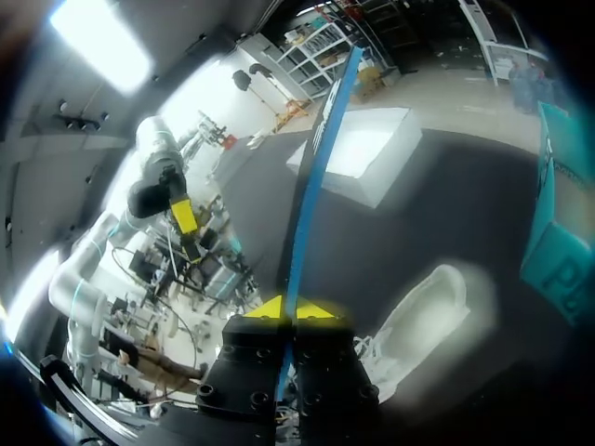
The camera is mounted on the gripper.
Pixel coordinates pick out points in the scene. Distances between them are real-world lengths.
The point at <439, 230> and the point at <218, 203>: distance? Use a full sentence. The distance of the point at <439, 230> from the point at <218, 203> is about 4.20 m.
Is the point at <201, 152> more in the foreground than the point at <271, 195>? nope
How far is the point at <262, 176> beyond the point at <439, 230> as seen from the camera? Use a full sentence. The difference in camera distance, the point at <262, 176> minus the point at <439, 230>, is 0.82 m.
